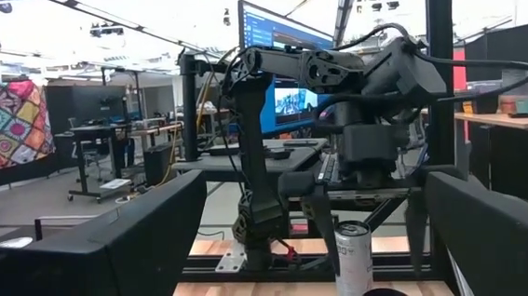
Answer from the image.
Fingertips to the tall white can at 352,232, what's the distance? Approximately 38 cm
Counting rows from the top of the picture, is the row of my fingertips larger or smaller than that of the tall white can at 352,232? Smaller
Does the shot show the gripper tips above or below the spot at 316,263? Above
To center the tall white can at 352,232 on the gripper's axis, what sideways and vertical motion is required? Right 8 cm; down 24 cm
